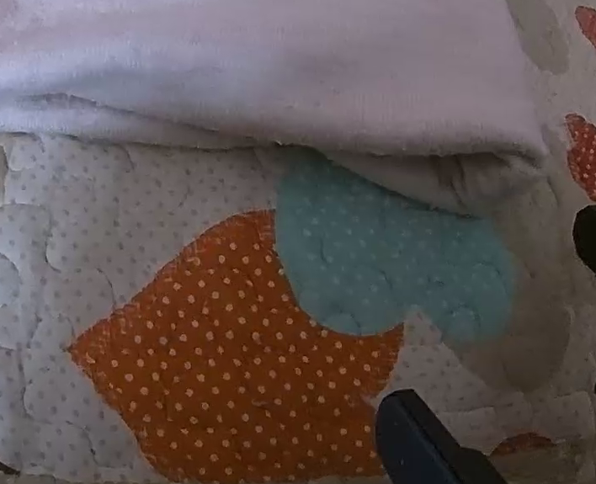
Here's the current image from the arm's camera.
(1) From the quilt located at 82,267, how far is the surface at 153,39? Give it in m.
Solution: Around 0.069 m, point to point.
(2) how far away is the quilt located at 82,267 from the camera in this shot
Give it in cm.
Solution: 14.0 cm from the camera.
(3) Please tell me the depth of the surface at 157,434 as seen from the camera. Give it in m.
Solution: The depth is 0.131 m.
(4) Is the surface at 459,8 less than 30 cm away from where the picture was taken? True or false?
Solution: True.
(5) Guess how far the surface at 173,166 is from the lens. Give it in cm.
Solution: Around 16.0 cm.
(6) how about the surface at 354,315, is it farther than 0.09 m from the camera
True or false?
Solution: True.
